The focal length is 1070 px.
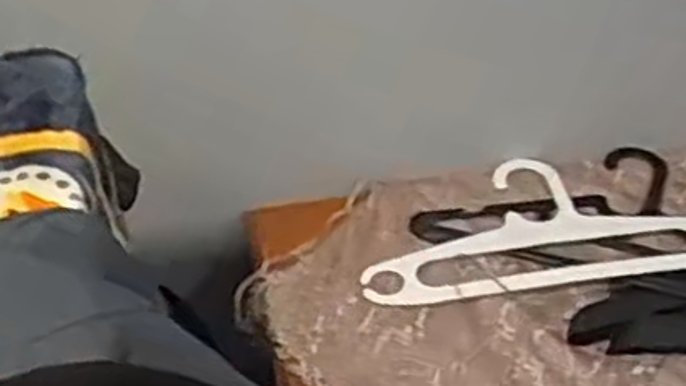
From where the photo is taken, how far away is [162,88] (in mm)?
1156

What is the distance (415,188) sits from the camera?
118.1 centimetres

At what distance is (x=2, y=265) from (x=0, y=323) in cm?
3.0

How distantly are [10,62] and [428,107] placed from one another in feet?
1.984

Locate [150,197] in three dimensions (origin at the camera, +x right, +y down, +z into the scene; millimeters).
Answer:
(-233, 5, 1279)

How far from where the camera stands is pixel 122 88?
3.766 ft

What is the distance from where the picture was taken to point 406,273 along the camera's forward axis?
43.71 inches

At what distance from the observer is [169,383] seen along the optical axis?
1.828 ft

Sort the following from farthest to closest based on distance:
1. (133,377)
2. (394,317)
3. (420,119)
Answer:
(420,119) → (394,317) → (133,377)

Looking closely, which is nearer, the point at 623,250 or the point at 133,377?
the point at 133,377

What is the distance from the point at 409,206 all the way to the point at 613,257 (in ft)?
0.721

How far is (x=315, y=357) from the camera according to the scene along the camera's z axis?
1.051m

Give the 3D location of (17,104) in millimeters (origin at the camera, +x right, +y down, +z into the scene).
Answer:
(-201, -55, 650)

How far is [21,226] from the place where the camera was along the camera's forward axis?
565mm

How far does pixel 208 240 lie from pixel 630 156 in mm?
515

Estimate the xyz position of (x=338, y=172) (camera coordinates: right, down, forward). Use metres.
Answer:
(-0.006, -0.024, 1.279)

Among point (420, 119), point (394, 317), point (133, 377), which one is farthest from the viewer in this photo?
point (420, 119)

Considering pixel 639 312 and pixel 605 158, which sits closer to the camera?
pixel 639 312

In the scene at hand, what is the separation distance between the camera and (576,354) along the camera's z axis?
42.59 inches

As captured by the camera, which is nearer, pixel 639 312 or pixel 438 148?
pixel 639 312

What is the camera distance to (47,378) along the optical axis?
1.683 feet

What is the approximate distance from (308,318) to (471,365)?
0.547 feet

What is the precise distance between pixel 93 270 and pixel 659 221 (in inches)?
29.44
